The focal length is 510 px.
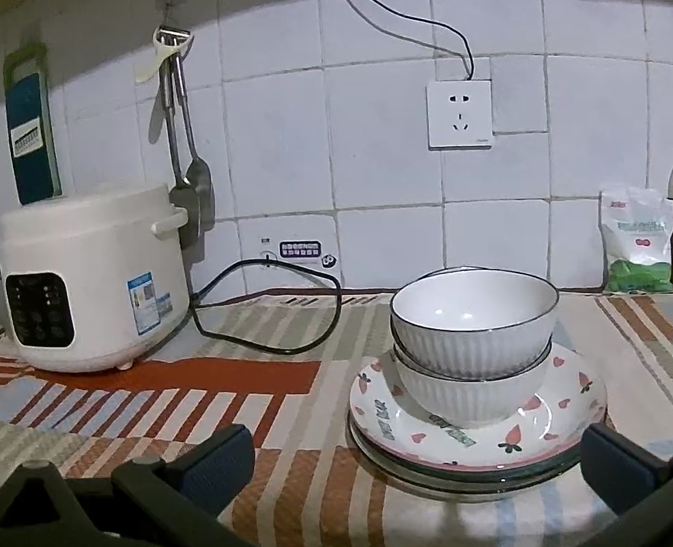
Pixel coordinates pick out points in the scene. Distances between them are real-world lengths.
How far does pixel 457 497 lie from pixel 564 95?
55.1cm

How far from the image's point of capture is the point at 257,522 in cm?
33.5

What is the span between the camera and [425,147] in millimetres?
679

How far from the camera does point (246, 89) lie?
698mm

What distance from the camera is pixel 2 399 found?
0.534 metres

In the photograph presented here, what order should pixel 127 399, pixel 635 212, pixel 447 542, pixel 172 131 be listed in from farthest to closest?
pixel 172 131 → pixel 635 212 → pixel 127 399 → pixel 447 542

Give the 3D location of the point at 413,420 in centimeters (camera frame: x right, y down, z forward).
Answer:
(6.0, 11.6, 38.9)

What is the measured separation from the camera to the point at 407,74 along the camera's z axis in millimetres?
654

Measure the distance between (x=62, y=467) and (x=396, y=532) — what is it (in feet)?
1.022

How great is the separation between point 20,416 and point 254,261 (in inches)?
16.33

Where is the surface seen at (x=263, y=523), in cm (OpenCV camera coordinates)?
(-5.7, 17.7, 33.3)

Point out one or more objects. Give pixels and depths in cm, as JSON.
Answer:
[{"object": "rice cooker", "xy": [93, 278], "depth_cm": 52.9}, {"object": "strawberry-print plate", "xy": [570, 408], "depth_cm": 36.0}]

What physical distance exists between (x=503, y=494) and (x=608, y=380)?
196 mm

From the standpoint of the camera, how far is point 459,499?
1.060 feet

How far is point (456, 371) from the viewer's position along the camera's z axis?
1.056 ft

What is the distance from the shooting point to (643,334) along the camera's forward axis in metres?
0.511

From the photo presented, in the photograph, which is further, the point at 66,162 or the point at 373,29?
the point at 66,162

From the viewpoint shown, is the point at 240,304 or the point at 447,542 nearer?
the point at 447,542
